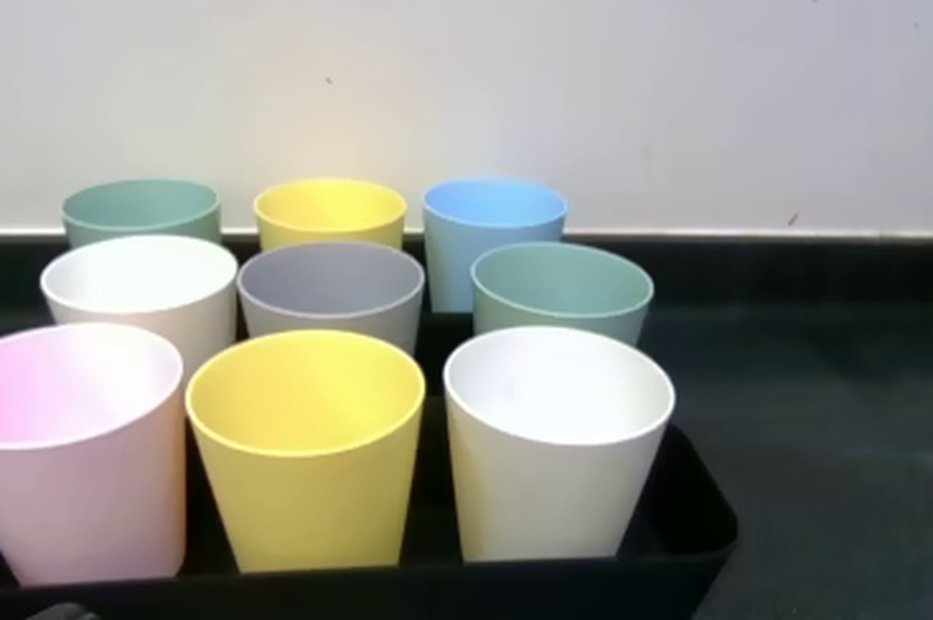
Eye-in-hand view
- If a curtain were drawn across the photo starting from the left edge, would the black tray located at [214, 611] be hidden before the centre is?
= yes
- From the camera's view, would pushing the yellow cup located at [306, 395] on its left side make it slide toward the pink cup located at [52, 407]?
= no
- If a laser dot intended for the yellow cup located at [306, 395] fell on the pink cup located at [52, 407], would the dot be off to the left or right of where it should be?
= left
